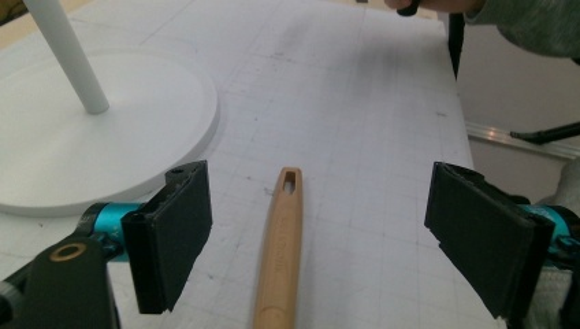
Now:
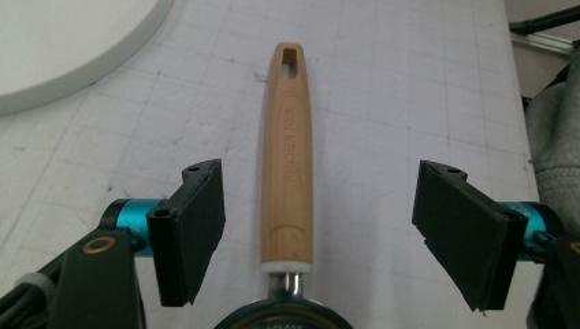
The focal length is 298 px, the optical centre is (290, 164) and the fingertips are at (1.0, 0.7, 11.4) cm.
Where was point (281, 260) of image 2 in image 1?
out of view
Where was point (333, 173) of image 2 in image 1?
[317, 269]
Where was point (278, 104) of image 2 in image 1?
[277, 213]
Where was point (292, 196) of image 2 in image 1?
[279, 284]
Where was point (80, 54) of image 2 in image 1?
[145, 172]
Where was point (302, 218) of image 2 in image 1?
[286, 303]
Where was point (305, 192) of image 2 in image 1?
[290, 282]
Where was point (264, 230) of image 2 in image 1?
[256, 311]
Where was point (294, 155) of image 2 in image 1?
[284, 252]
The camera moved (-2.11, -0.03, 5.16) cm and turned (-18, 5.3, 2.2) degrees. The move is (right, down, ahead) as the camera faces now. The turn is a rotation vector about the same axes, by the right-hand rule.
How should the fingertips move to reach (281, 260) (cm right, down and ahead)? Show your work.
Same point in image 1: out of view, so can't triangulate
Depth by eye ≈ 11.4 cm
Right of the camera = (x - centre x) · depth / focal length = (281 - 290) · 11.4 / 298 = -0.3 cm
Down from the camera = (y - centre y) · depth / focal length = (260 - 164) · 11.4 / 298 = 3.7 cm
From the fingertips = (right, down, depth) - fingertips = (-0.3, 3.7, 11.4) - (1.0, 0.7, 11.4) = (-1.3, 3.0, 0.0) cm
Is that point where the fingertips would close? no
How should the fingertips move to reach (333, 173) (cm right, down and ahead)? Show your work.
Same point in image 1: (317, 269)
Lens distortion: small
Corrected for the turn = (317, 269) rotated by (18, -5.3, -2.2) degrees = (290, 171)
Shift in x = 290 - 333 = -43 px
Pixels from centre = 290 - 290 = 0 px
Depth = (focal length · move right - pixels from centre · move ahead) / shift = (298 · (-2.11) - 0 · 5.16) / (-43) = (-628.78 - 0) / (-43) = -628.78 / (-43) = 14.6 cm
Right of the camera = (x - centre x) · depth / focal length = (333 - 290) · 14.6 / 298 = 2.1 cm
Down from the camera = (y - centre y) · depth / focal length = (173 - 164) · 14.6 / 298 = 0.4 cm
From the fingertips = (right, down, depth) - fingertips = (2.1, 0.4, 14.6) - (1.0, 0.7, 11.4) = (1.1, -0.3, 3.2) cm
Is that point where the fingertips would close? no
